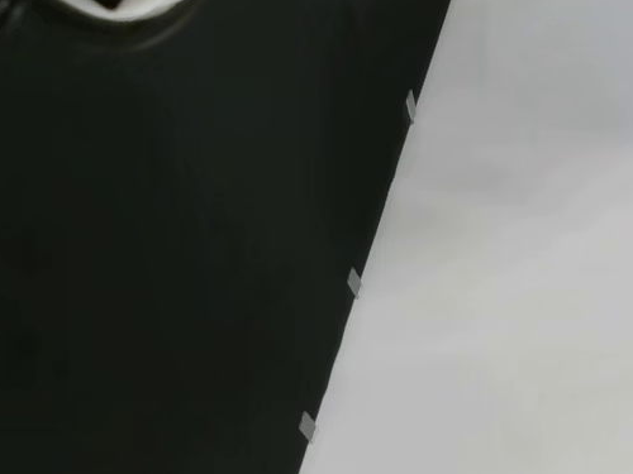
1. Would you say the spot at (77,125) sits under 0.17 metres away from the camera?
no
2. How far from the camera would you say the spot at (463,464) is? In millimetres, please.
713 millimetres
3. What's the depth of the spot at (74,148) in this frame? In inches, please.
16.4 inches
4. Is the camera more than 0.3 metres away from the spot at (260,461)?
yes
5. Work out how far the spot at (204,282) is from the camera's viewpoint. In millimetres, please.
561 millimetres
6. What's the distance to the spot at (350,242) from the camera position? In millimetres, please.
827 millimetres
